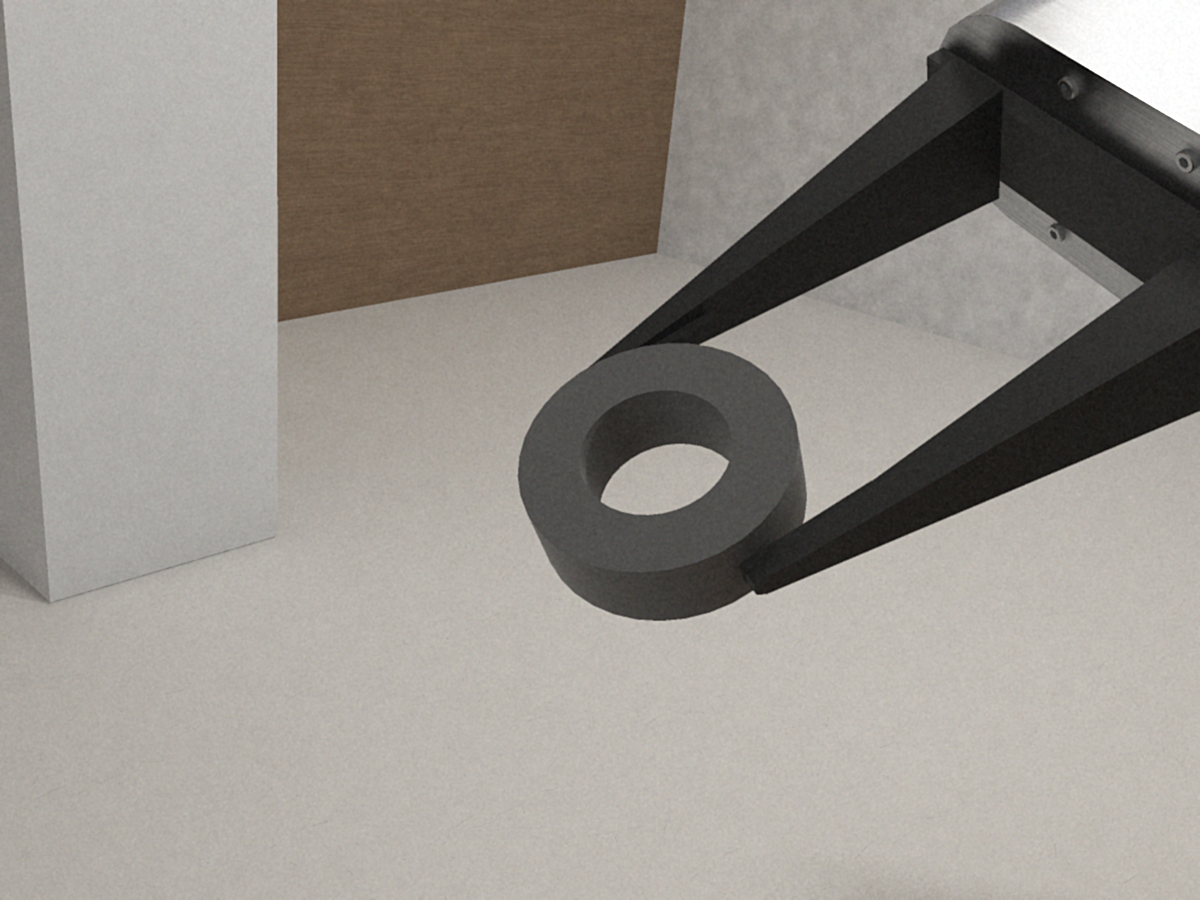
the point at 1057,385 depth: 245 millimetres.
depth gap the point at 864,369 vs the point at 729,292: 2931 millimetres.
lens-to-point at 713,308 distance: 289 millimetres.
